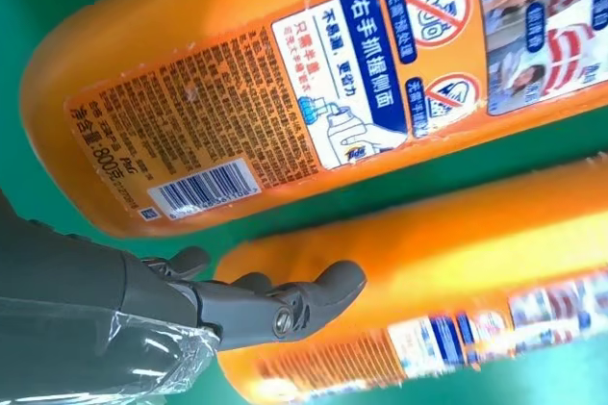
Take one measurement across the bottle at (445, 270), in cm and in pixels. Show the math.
Real span ≈ 7.1 cm
Endpoints: (429, 200), (468, 366)
Apparent span = √((468 − 429)² + (366 − 200)²) = 171 px
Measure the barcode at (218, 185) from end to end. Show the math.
Real span ≈ 3.2 cm
Endpoints: (158, 206), (251, 175)
Apparent span = √((251 − 158)² + (206 − 175)²) = 98 px
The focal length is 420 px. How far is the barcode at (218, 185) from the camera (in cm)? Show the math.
Depth = focal length × real span / apparent span = 420 × 3.2 / 98 = 13.7 cm
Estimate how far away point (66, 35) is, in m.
0.117
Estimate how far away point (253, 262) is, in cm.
19.9
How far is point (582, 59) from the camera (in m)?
0.104
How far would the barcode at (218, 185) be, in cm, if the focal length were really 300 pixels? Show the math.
Depth = focal length × real span / apparent span = 300 × 3.2 / 98 = 9.8 cm
